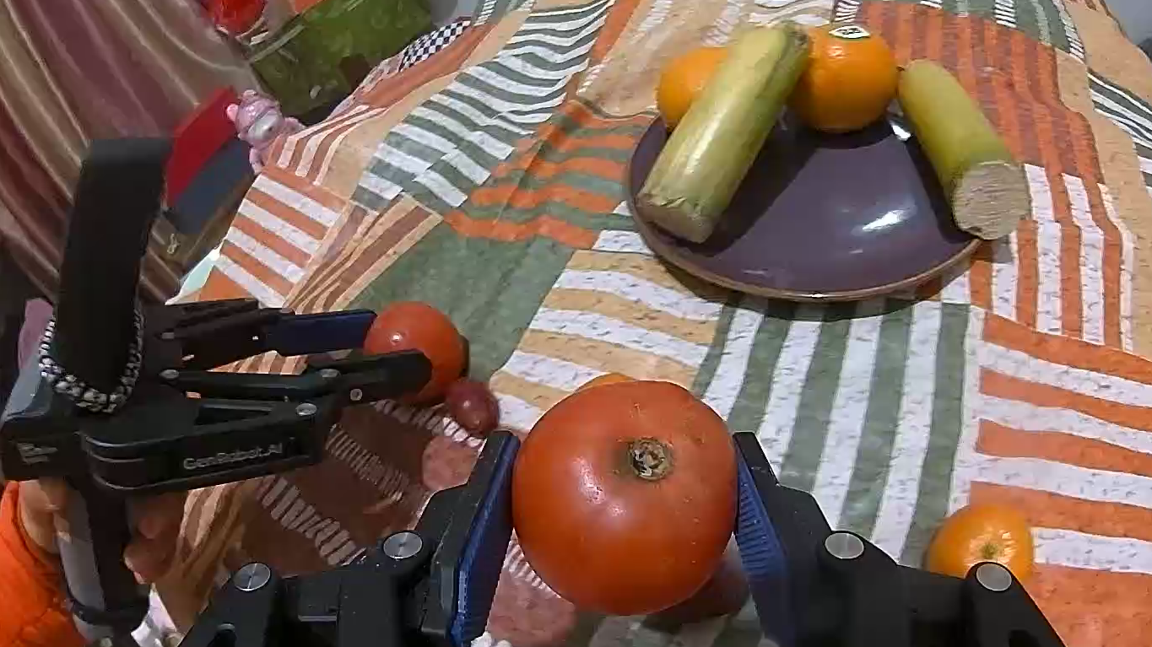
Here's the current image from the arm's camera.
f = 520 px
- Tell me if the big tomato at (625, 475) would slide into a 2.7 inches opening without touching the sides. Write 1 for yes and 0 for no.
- 1
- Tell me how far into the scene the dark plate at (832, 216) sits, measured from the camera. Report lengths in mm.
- Approximately 220 millimetres.
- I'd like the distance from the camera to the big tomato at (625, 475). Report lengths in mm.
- Approximately 91 millimetres.
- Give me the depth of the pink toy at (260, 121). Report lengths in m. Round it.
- Approximately 0.73 metres.
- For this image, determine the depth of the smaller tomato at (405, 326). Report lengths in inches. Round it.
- Approximately 8 inches.
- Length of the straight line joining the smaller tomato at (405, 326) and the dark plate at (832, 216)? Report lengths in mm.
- Approximately 197 millimetres.
